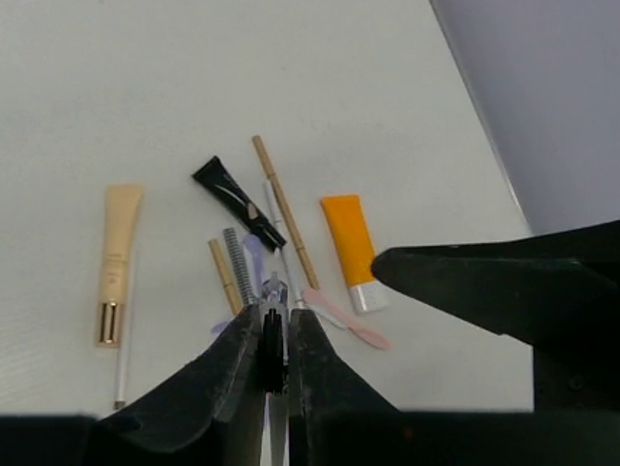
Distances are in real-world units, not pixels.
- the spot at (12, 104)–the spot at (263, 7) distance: 10.9 inches
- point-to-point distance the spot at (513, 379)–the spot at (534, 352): 17.4 inches
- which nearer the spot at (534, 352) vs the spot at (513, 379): the spot at (534, 352)
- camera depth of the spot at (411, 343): 21.7 inches
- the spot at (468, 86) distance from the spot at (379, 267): 24.8 inches
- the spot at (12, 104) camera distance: 16.4 inches
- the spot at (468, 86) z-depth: 29.5 inches
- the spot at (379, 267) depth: 7.2 inches
